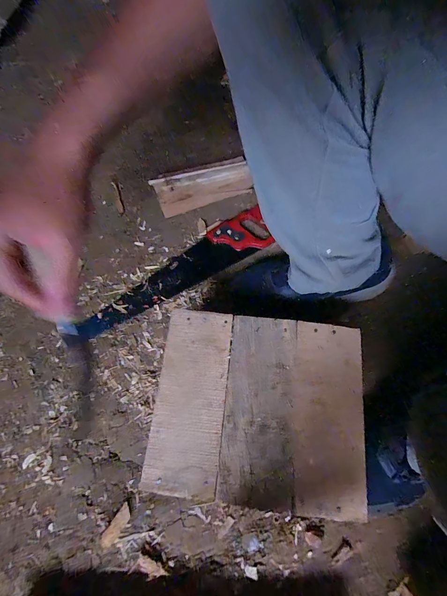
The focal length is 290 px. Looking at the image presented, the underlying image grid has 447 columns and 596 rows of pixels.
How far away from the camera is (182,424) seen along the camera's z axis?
0.37 meters

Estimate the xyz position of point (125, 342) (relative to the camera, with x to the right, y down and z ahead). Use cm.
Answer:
(-17.6, 8.0, 52.2)

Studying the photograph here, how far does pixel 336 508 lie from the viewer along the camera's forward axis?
344mm

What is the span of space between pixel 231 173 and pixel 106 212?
0.930 feet

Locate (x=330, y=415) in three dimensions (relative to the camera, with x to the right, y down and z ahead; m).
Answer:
(0.138, 0.152, 0.375)

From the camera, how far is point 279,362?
0.40 m

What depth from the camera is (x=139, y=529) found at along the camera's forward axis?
1.362 feet

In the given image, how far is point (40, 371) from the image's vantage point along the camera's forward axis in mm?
507

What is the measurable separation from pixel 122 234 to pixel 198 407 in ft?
1.33

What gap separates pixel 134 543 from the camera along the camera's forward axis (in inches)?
16.10

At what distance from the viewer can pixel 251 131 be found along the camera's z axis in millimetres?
261

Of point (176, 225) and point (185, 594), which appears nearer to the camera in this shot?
point (185, 594)

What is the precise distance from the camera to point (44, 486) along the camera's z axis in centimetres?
43.8

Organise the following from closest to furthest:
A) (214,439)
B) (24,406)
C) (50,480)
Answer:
(214,439) → (50,480) → (24,406)

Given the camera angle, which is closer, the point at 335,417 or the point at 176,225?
the point at 335,417

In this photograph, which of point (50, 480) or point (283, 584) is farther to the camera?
point (50, 480)

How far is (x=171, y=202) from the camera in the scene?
593 mm

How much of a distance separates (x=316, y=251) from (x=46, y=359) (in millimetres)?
485

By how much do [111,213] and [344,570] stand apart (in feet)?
2.39

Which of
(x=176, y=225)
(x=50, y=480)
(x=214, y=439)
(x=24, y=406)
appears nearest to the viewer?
(x=214, y=439)

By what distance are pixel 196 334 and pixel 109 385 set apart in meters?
0.20

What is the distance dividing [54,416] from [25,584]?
20.9 cm

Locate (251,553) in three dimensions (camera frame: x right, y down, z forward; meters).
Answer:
(0.039, 0.360, 0.411)
